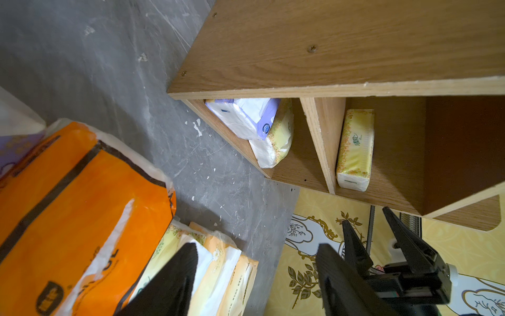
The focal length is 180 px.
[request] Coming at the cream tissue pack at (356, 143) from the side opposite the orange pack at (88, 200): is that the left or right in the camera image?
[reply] right
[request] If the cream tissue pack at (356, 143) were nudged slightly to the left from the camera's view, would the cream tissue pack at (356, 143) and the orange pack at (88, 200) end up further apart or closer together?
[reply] closer together
